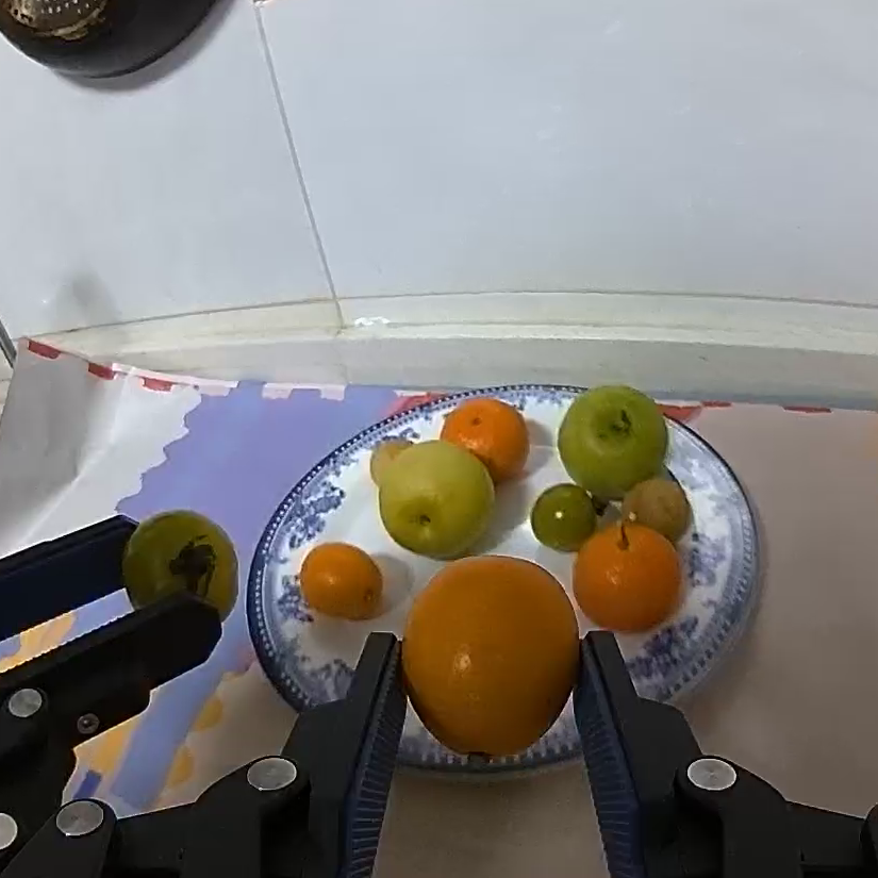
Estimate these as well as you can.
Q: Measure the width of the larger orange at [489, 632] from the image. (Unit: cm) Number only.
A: 3.1
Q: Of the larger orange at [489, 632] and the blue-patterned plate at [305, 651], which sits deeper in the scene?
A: blue-patterned plate
